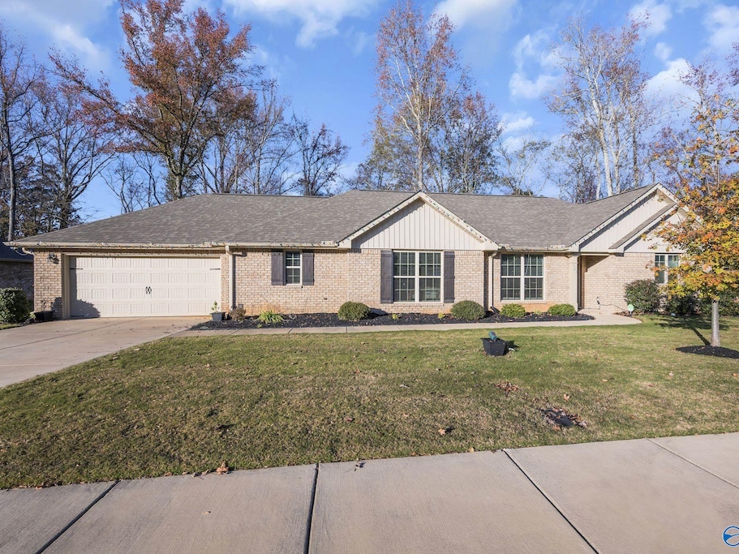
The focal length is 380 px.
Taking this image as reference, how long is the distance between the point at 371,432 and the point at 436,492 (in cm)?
122

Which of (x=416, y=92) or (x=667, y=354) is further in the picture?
(x=416, y=92)

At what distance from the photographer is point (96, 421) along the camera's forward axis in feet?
14.9

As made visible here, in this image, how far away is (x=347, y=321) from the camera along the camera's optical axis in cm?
1282

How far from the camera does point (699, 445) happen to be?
3.64 metres

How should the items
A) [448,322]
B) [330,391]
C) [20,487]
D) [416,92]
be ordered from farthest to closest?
[416,92] → [448,322] → [330,391] → [20,487]

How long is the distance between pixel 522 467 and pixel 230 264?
12.3 metres

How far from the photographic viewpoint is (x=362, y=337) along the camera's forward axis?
10.1 metres

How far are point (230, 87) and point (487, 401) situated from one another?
25.4m

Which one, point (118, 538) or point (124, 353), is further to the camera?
point (124, 353)

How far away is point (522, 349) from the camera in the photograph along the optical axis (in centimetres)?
823

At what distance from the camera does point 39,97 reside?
1077 inches

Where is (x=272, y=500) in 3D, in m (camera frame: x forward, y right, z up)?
(2.97, -0.74, -1.72)

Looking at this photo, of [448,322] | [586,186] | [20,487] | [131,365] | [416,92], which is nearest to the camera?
[20,487]

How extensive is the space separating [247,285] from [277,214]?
169 inches

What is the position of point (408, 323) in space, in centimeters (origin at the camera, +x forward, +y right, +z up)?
(1261, 132, -154)

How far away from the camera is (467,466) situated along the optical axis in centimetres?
338

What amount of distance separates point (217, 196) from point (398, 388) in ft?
53.8

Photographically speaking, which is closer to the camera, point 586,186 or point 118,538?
point 118,538

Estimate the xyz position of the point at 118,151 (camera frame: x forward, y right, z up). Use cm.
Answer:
(2439, -1551, 781)

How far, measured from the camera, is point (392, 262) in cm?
1391

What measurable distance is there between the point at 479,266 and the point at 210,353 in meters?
9.84

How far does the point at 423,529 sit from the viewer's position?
2.60m
